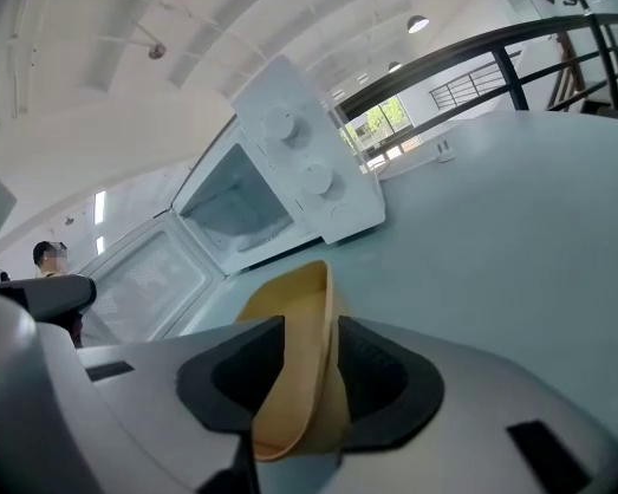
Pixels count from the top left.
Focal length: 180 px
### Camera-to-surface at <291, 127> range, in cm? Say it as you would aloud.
Sixteen centimetres.

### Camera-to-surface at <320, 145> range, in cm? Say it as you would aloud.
Eighteen centimetres.

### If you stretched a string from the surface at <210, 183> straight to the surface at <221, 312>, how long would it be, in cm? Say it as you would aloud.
Twenty-seven centimetres.

